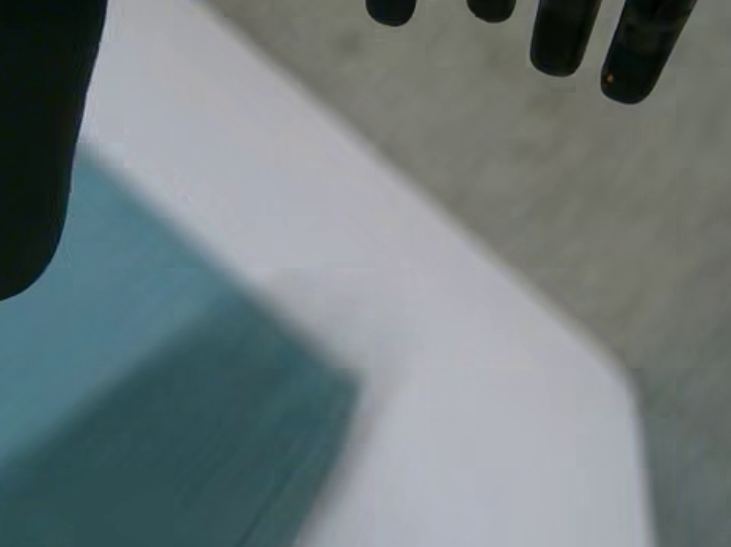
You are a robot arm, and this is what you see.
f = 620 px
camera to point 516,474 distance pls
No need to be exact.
Approximately 0.41 m.
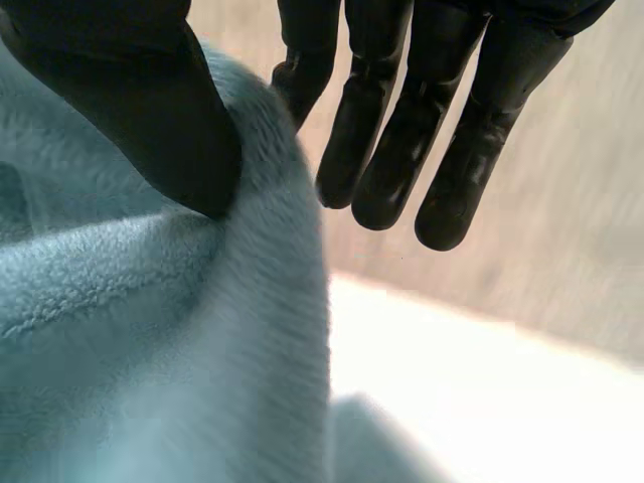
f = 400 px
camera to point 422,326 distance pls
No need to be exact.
Approximately 0.51 m.
